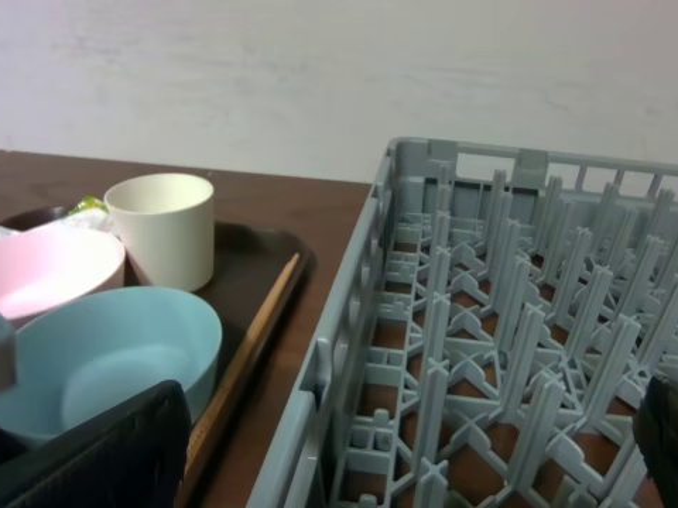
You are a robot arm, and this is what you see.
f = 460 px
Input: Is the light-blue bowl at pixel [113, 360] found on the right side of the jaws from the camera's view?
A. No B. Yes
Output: A
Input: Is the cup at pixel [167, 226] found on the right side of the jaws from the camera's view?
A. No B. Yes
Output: A
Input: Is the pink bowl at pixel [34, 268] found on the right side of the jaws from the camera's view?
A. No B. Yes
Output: A
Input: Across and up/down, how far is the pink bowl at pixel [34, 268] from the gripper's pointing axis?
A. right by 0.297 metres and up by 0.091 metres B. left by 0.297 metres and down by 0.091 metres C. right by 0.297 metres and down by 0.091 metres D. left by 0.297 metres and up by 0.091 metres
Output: B
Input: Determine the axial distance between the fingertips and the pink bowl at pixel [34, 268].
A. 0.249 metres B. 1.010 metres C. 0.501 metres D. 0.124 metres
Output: A
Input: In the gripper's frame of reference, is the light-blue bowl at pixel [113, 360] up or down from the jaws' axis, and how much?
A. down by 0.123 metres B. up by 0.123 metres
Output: A
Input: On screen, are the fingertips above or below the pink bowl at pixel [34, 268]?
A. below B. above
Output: A
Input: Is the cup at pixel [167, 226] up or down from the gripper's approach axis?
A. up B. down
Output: B
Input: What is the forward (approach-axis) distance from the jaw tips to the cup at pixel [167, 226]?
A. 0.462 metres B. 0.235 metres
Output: B
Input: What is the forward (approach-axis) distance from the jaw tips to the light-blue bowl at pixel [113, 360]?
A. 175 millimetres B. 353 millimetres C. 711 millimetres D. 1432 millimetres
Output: A
